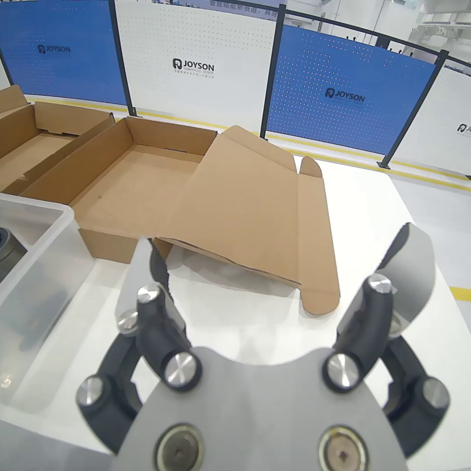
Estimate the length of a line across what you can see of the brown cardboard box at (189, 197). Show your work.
Physical size ≈ 48.1 cm
Opposite edges: (59, 163), (331, 235)
Apparent size = √((331 − 59)² + (235 − 163)²) = 281 px
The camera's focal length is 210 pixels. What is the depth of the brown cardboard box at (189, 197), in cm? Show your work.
Depth = focal length × physical size ÷ apparent size = 210 × 48.1 ÷ 281 = 35.9 cm
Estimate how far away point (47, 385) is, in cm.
19.0
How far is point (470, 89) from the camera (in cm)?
186.4
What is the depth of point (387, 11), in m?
2.09
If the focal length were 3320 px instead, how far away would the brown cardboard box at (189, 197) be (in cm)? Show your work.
Depth = focal length × physical size ÷ apparent size = 3320 × 48.1 ÷ 281 = 568.3 cm
